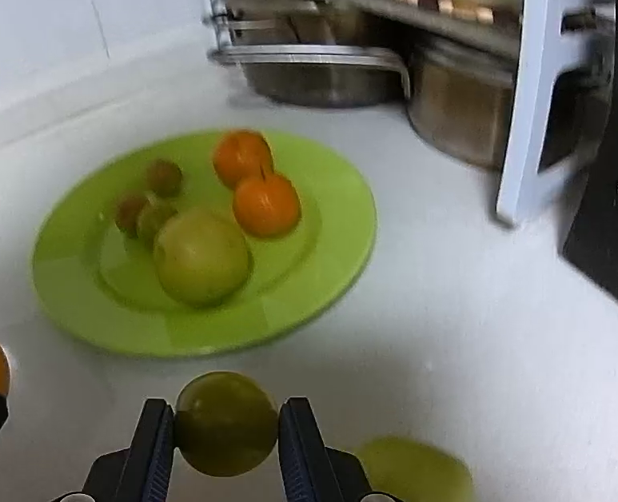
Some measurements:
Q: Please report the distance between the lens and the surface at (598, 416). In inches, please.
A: 8.1 in or so.
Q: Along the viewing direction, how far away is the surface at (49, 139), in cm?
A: Approximately 45.0 cm.
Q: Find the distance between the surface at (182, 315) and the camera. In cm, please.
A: Close to 24.9 cm.
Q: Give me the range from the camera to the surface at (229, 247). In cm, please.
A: 24.6 cm, roughly.
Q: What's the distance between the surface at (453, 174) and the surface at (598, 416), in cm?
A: It comes to 21.0 cm.
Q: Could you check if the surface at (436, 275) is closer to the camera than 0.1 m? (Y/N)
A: N
